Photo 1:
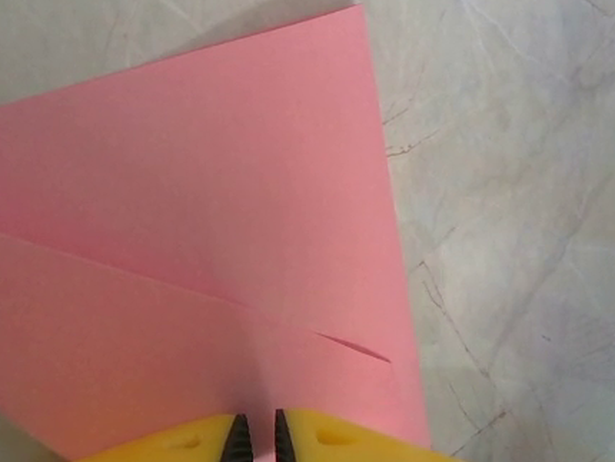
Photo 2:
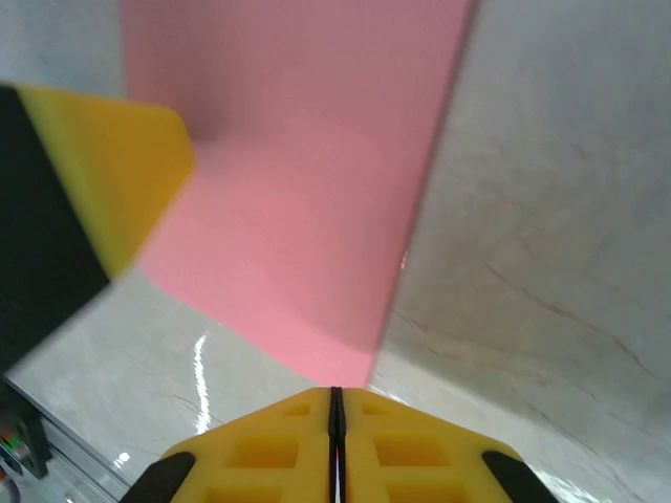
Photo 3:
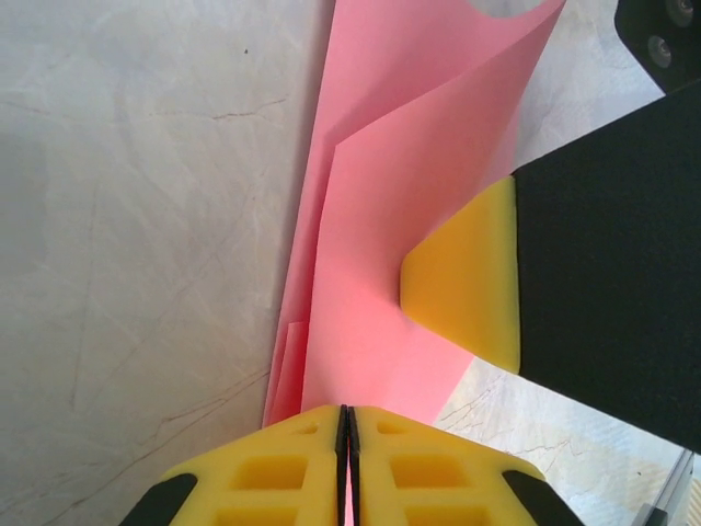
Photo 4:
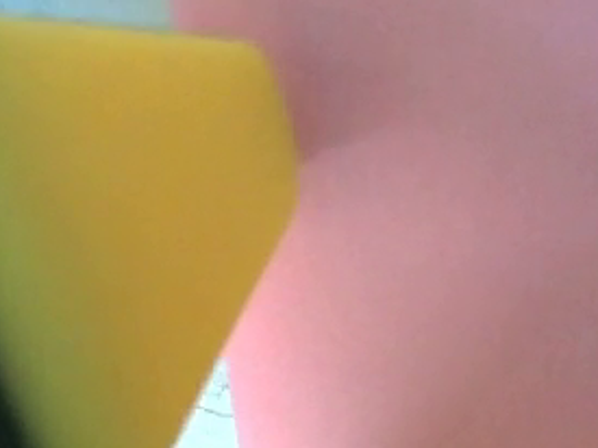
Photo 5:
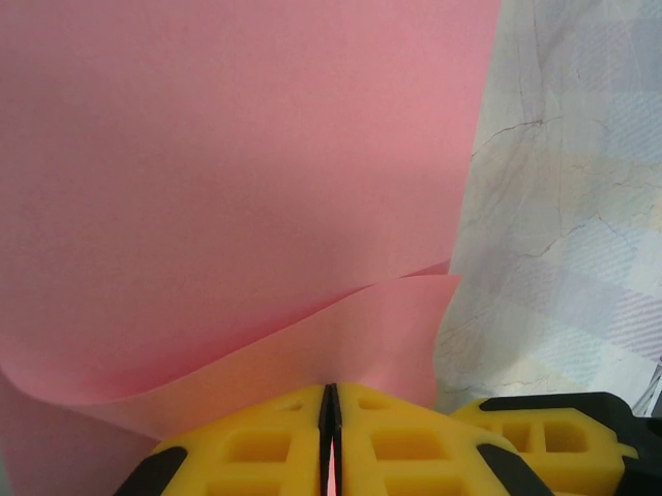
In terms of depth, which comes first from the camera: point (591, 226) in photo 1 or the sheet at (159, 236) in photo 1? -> the sheet at (159, 236) in photo 1
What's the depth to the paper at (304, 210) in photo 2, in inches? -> about 4.1 inches
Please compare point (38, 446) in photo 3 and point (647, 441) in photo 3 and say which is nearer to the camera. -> point (38, 446) in photo 3
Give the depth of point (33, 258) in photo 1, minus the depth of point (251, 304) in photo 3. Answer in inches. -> -0.9 inches
